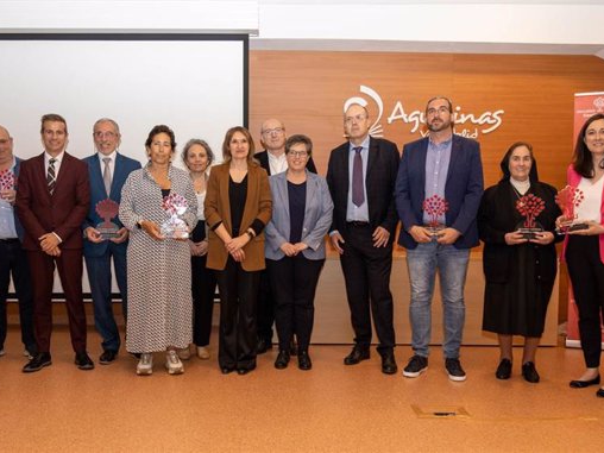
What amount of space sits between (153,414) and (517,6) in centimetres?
511

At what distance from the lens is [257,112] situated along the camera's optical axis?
6.48m

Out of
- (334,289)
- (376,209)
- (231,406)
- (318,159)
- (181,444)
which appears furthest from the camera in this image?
(318,159)

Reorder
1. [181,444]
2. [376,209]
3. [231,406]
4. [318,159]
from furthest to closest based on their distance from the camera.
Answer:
[318,159], [376,209], [231,406], [181,444]

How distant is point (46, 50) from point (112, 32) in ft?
2.26

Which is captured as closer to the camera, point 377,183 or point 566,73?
point 377,183

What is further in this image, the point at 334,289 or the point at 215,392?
the point at 334,289

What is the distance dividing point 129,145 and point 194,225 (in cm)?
219

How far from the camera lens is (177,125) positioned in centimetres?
625

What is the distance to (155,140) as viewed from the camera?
169 inches

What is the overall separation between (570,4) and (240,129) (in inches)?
150

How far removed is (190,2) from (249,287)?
3.09 metres

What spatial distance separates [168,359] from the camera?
177 inches

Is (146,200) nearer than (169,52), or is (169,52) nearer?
(146,200)

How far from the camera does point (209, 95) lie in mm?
6234

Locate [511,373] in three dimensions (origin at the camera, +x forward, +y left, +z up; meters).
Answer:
(4.53, -1.49, -1.05)

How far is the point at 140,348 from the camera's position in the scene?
4.29 meters

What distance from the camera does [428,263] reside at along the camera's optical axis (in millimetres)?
4370

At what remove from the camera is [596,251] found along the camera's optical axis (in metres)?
4.02

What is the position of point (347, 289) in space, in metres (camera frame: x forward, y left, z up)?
(4.63, -0.33, -0.46)

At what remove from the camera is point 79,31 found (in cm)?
598

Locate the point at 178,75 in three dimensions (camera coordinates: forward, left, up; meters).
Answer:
(6.20, 1.22, 1.50)

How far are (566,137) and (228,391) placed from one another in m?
4.66
